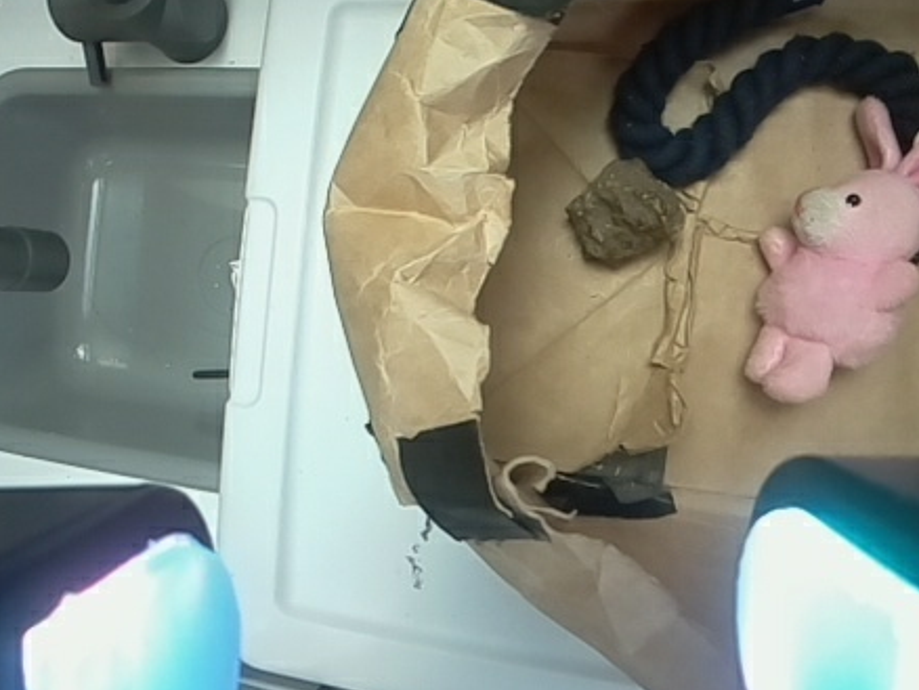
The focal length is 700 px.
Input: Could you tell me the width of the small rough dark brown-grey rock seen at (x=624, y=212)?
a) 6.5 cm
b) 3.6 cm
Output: b
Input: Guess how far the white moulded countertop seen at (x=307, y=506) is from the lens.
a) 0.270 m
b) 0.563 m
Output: a
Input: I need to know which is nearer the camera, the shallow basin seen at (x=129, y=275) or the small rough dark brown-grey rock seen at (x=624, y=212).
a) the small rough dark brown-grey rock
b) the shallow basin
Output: a
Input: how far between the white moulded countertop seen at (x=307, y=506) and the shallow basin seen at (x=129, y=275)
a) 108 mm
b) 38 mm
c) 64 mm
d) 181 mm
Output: d
